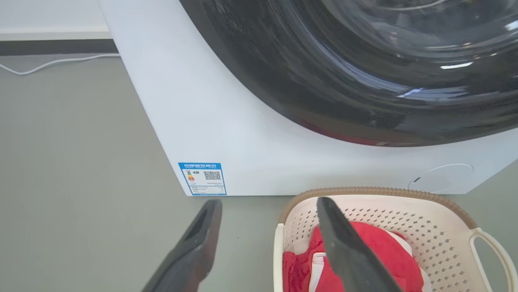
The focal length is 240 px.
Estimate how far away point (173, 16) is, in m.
0.20
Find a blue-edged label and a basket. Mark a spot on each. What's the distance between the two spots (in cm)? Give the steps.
Blue-edged label: pixel (202, 174), depth ≈ 41.4 cm
Basket: pixel (418, 214), depth ≈ 38.9 cm
Offset in the image plane ≈ 36.9 cm
Depth offset = 41.4 - 38.9 = 2.5 cm
Distance = √(offset in the image plane² + depth offset²) = √(36.9² + 2.5²) = 37.0 cm
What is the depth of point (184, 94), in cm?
27.1
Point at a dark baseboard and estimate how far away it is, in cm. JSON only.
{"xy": [13, 48], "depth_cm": 74.7}
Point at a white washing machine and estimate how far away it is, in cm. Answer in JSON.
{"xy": [307, 94], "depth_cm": 24.1}
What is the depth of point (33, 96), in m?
0.66
